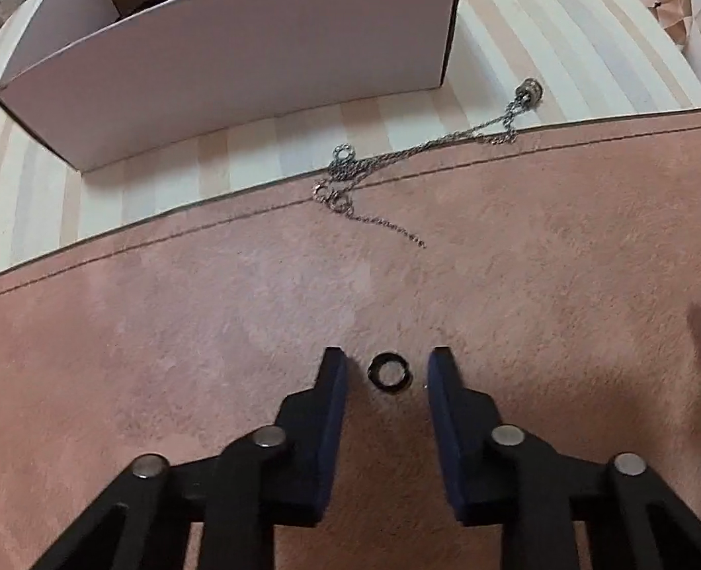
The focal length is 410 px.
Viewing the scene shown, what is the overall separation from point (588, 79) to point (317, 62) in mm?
133

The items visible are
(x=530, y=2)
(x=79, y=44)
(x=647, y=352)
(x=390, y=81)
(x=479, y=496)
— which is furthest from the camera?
(x=530, y=2)

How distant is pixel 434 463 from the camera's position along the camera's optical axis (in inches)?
4.81

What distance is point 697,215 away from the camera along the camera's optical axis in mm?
134

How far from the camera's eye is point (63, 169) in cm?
16.7

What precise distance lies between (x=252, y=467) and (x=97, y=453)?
0.11 metres

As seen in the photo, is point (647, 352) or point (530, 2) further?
point (530, 2)

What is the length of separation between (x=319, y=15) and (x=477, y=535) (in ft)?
0.59

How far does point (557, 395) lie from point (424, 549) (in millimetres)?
70

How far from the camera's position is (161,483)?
2.59 inches

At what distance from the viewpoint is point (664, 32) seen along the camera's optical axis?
16.4cm

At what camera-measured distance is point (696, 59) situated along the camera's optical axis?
1.386ft

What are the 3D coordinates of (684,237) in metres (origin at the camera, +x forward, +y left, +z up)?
(0.132, -0.145, 0.018)

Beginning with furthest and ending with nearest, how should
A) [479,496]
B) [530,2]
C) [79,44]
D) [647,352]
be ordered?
[530,2] > [647,352] > [79,44] > [479,496]

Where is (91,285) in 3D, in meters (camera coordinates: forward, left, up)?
(0.149, 0.111, -0.002)

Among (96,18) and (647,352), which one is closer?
(647,352)

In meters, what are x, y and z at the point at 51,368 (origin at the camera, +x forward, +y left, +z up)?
(0.141, 0.132, -0.039)

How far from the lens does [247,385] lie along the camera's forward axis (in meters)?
0.13

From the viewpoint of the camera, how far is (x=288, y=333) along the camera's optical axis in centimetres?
13.7

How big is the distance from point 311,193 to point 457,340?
7.6cm

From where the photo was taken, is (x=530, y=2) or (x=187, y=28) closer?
(x=187, y=28)

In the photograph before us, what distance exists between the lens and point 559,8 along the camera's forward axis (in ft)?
0.56

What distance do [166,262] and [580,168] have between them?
0.17 m
